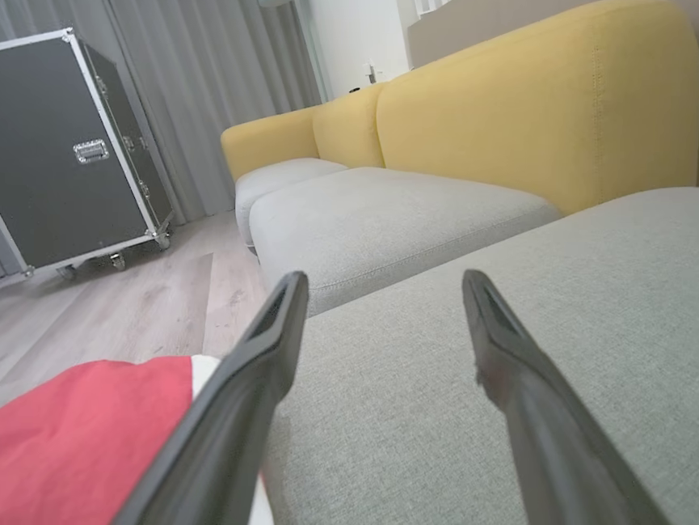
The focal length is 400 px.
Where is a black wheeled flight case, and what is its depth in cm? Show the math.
Pixel: (44, 153)
Opposite edges: (8, 41), (95, 259)
Size in the image = sqrt((95 - 8)^2 + (259 - 41)^2) = 235 px
Real size: about 117.4 cm
Distance from the camera = focal length * real size / size in the image = 400 * 117.4 / 235 = 199.8 cm
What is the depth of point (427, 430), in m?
0.248
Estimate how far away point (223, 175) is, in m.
3.387
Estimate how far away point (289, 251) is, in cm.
80.8
